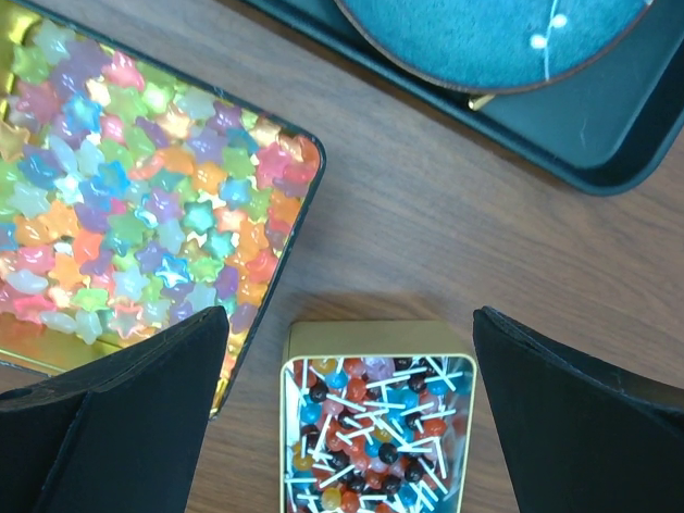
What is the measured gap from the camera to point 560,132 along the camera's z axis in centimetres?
26.8

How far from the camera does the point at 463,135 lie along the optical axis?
0.27 meters

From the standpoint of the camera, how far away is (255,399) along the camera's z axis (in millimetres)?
298

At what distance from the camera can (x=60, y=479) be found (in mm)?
66

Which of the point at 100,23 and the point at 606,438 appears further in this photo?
the point at 100,23

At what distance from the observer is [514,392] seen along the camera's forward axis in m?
0.11

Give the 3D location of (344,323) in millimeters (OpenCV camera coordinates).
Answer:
(2, 45, 285)

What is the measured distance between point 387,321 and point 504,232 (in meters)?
0.10

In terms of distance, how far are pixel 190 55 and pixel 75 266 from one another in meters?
0.14

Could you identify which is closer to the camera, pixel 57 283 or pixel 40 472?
pixel 40 472

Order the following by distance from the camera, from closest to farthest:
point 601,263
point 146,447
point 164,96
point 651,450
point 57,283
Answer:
point 651,450
point 146,447
point 164,96
point 57,283
point 601,263

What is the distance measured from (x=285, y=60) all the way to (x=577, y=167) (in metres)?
0.20

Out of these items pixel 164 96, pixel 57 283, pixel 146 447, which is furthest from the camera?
pixel 57 283

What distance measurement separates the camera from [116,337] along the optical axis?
0.27 m

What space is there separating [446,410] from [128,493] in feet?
0.78

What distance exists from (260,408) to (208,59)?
0.23 metres

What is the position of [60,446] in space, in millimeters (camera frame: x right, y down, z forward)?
(-43, 29, 66)

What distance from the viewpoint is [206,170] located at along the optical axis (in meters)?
0.24

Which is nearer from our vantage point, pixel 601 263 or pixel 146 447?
pixel 146 447

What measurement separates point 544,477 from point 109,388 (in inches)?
3.67

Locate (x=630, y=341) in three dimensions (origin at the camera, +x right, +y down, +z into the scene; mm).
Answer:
(217, 64, 313)

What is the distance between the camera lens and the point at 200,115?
238 millimetres

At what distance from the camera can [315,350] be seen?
0.805 feet
